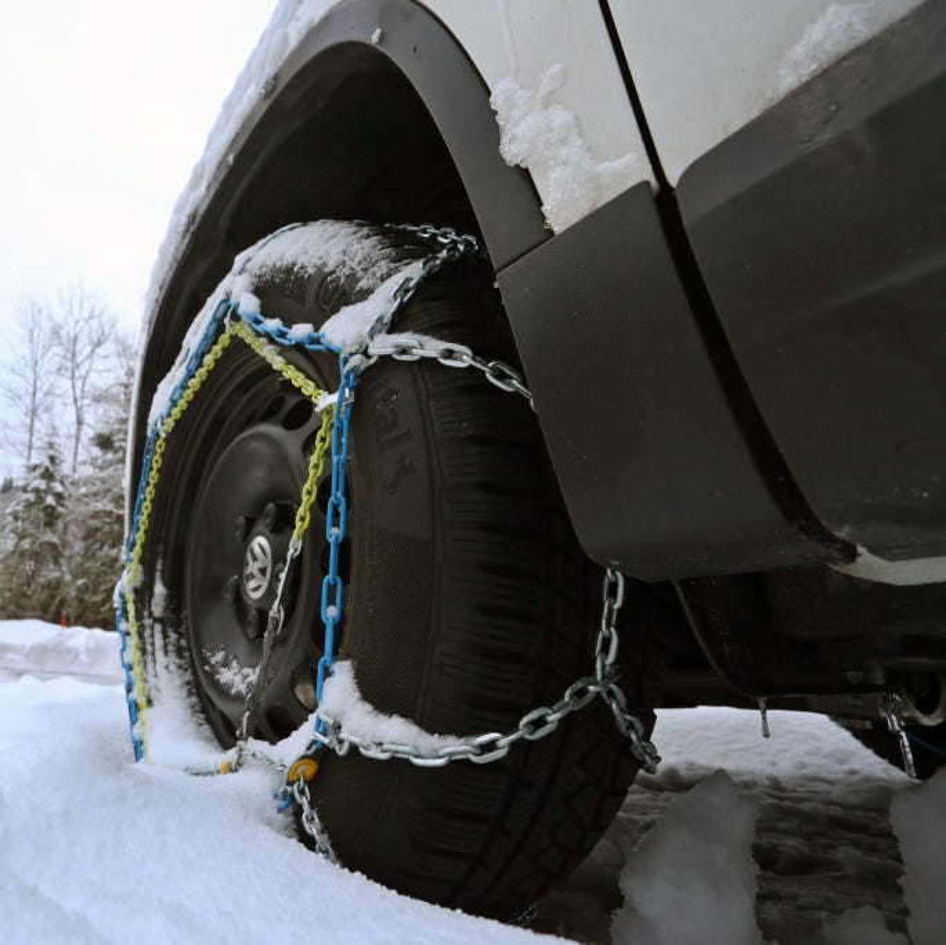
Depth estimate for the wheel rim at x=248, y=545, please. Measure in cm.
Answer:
Around 123.8 cm
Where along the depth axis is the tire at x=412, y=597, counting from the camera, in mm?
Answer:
Around 949 mm
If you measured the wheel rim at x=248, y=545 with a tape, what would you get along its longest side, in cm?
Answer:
Around 44.5 cm
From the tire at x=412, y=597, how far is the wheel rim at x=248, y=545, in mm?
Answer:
Around 354 mm
